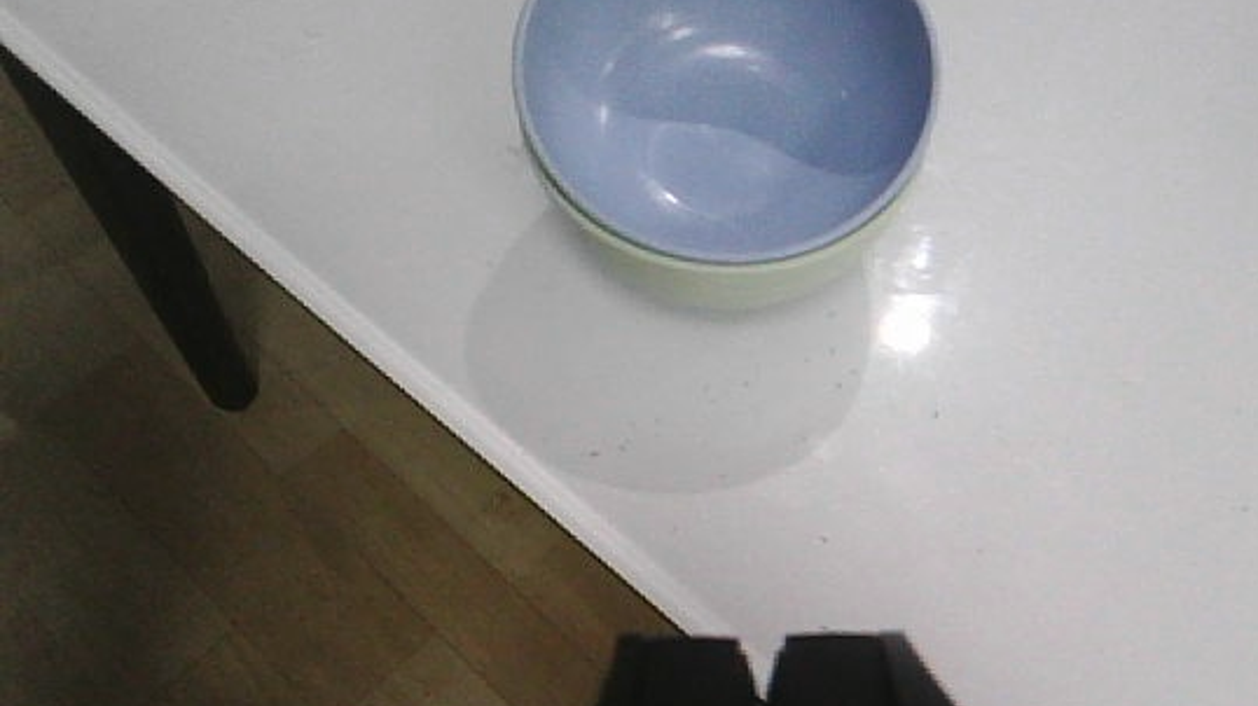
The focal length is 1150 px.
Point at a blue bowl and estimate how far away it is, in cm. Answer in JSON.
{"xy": [726, 57], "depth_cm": 42.6}
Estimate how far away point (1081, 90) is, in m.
0.468
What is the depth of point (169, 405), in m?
1.211
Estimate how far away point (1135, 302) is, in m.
0.419
